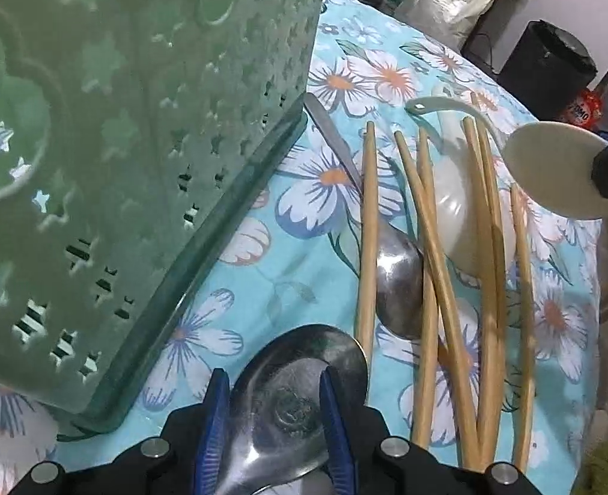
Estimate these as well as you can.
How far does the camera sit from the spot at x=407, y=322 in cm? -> 14.8 cm
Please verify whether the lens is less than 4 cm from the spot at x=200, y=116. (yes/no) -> No
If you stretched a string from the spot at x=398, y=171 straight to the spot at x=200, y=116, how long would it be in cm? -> 13.1 cm
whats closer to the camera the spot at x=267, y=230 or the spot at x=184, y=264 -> The spot at x=184, y=264
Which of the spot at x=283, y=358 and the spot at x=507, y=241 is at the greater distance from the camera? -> The spot at x=507, y=241
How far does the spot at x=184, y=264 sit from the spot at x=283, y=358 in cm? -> 4.5 cm
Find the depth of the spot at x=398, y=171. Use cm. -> 19.5 cm
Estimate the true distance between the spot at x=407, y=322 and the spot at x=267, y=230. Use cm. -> 7.0 cm
